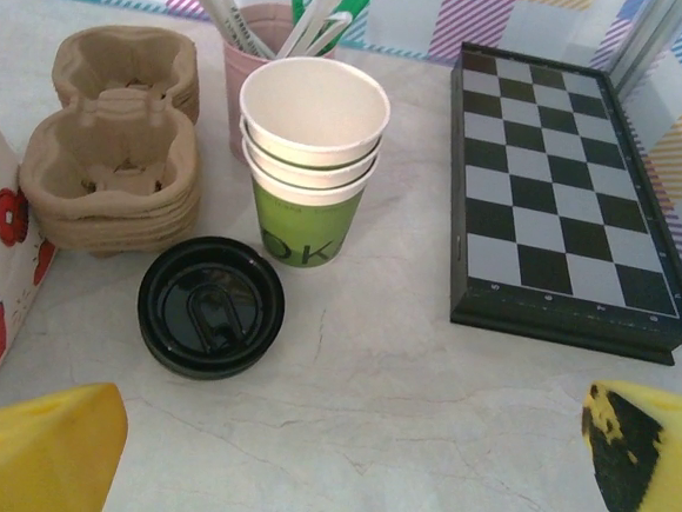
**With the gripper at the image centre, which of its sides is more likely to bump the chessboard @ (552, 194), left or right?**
right

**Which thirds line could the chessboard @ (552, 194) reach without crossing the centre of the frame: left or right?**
right

